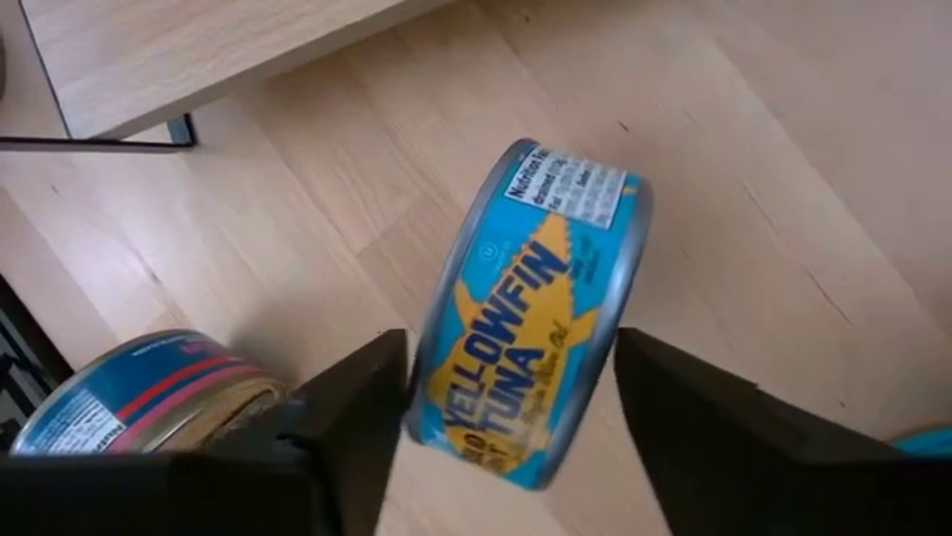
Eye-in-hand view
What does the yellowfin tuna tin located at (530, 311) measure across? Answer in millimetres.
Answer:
About 34 millimetres.
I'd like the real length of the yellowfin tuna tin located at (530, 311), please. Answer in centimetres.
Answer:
About 6.7 centimetres.
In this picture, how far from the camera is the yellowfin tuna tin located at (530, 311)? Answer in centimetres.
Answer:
About 8.9 centimetres.
